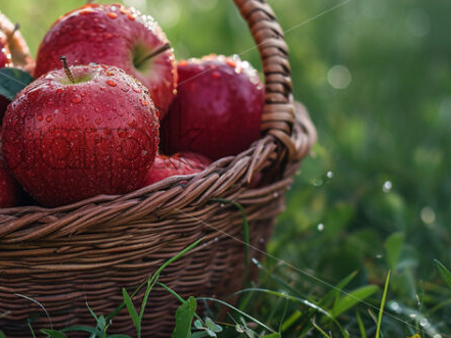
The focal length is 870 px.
**For a two-finger grasp, how wide is the red apple at pixel (x=81, y=135)?
A. 49 mm B. 77 mm**
B.

**What depth does the camera see the green leaf at pixel (x=8, y=81) at?
A. 3786 mm B. 939 mm C. 1886 mm D. 468 mm**
D.

**Report the depth value at the red apple at pixel (x=81, y=135).
A. 2839 mm B. 1502 mm C. 420 mm D. 794 mm**
C.

